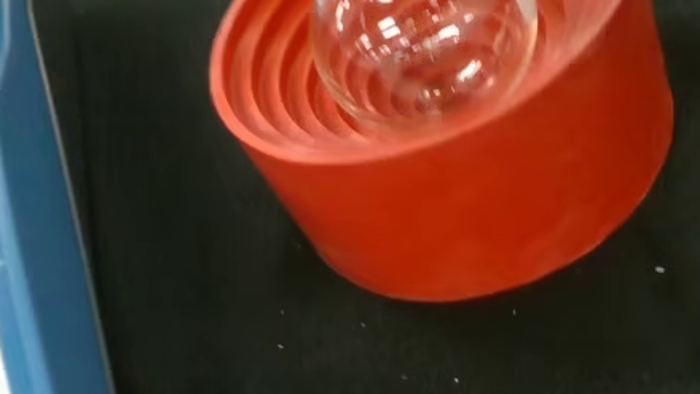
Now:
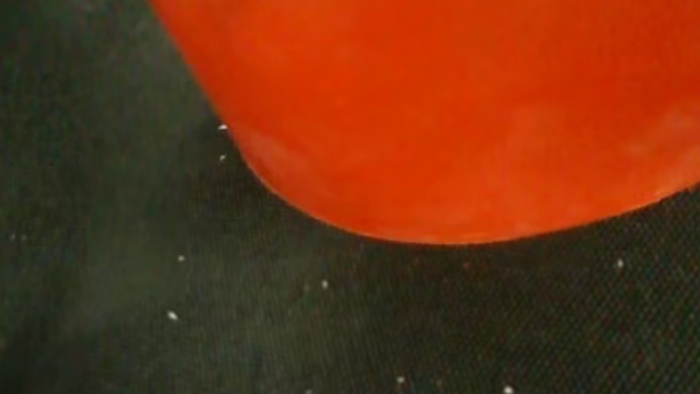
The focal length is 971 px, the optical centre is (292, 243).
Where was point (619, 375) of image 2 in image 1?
[512, 372]
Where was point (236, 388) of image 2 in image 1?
[319, 383]
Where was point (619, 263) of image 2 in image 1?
[513, 312]
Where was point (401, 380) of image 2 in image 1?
[404, 377]
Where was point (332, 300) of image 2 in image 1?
[368, 333]
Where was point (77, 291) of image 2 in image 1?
[222, 329]
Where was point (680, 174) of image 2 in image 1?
[547, 265]
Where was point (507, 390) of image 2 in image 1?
[456, 380]
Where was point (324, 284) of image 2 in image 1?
[362, 325]
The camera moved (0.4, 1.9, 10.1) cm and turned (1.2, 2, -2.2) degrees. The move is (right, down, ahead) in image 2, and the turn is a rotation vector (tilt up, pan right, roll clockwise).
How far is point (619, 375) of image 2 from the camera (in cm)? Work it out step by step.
In image 1: (512, 372)
Lens distortion: small
With the camera's turn undone = (512, 372) rotated by (-1.2, -2, 2.2) degrees = (472, 399)
Shift in x = 472 − 619 = -147 px
Pixels from centre = 472 − 292 = 180 px
Depth = (focal length × move right − pixels from centre × move ahead) ÷ shift = (971 × 0.4 − 180 × 10.1) ÷ (-147) = (388.4 − 1818) ÷ (-147) = -1429.6 ÷ (-147) = 9.7 cm
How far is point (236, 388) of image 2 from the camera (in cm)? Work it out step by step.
In image 1: (319, 383)
Lens distortion: small
With the camera's turn undone = (319, 383) rotated by (-1.2, -2, 2.2) degrees = (279, 404)
Shift in x = 279 − 236 = 43 px
Pixels from centre = 279 − 292 = -13 px
Depth = (focal length × move right − pixels from centre × move ahead) ÷ shift = (971 × 0.4 − (-13) × 10.1) ÷ 43 = (388.4 − (-131.3)) ÷ 43 = 519.7 ÷ 43 = 12.1 cm
